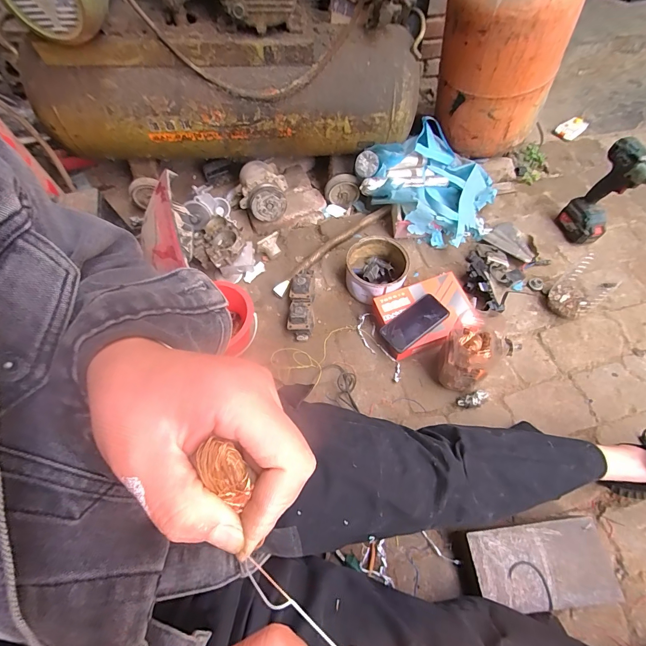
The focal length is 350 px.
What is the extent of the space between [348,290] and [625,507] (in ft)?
2.31

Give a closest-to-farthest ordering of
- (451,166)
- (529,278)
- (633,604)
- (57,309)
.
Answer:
1. (57,309)
2. (633,604)
3. (529,278)
4. (451,166)

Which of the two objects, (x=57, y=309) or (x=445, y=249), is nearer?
(x=57, y=309)

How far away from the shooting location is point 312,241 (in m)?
0.99

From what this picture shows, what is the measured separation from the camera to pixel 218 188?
1108mm

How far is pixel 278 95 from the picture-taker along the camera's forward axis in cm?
79.1

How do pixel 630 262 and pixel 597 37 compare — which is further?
pixel 597 37

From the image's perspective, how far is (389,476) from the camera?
0.47 metres

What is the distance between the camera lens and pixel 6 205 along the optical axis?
0.18 metres

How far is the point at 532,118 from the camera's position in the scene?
0.96 metres

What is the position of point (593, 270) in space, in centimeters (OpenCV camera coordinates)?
(71.7, -14.0, 90.2)

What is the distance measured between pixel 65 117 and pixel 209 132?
1.028 ft

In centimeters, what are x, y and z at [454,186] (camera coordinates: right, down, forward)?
(38.2, -39.5, 99.1)

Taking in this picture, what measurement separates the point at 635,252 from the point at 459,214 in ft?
1.59

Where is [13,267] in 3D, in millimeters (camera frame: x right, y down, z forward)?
(-158, -28, 181)

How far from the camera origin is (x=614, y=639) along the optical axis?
0.55 metres

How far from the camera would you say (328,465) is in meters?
0.44

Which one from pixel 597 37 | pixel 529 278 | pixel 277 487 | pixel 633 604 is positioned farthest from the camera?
pixel 597 37

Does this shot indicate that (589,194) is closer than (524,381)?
No

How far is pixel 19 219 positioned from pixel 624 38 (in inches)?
80.11

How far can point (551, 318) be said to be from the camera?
83.1 centimetres

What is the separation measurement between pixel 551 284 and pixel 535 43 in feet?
1.86

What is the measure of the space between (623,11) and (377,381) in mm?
1826
